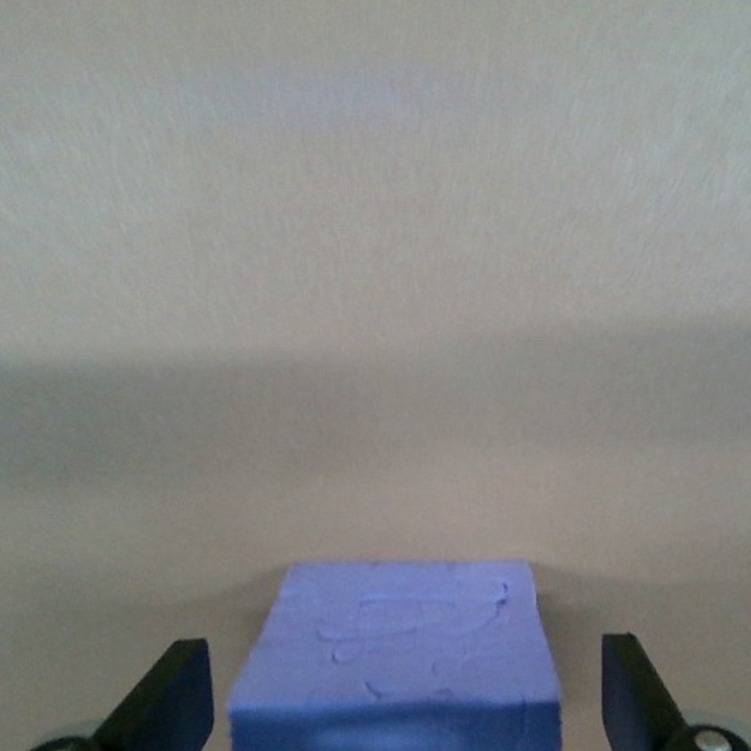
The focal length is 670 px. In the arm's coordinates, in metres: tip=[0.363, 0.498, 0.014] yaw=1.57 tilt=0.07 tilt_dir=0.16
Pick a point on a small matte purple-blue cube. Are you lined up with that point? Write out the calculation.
Small matte purple-blue cube: pixel (394, 684)
Going straight down, the gripper lands at: (409, 645)
Offset right in the image ~ -0.001 m
Offset up in the image ~ 0.015 m (measured in the arm's xy plane; from this camera angle, the point appears below the landing spot)
Image right, in the arm's axes = (cos(yaw), sin(yaw)) = (cos(1.57), sin(1.57)) = (0.001, 1.000)
Image up, in the arm's axes = (-sin(yaw), cos(yaw)) = (-1.000, 0.001)
Move = offset right * image right + offset up * image up = -0.001 * (0.001, 1.000) + 0.015 * (-1.000, 0.001) = (-0.015, -0.001) m
Target = tip + move = (0.363, 0.498) + (-0.015, -0.001) = (0.348, 0.497) m
Length of the move = sqrt((-0.015)**2 + (-0.001)**2) = 0.015 m
Lined up (within 0.02 m)? 0.015 < 0.02, so yes
